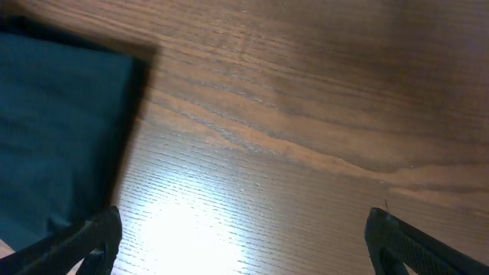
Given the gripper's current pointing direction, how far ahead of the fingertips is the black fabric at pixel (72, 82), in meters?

Close to 0.166 meters.

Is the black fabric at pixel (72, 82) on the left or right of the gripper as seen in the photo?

Left, judging by the image.

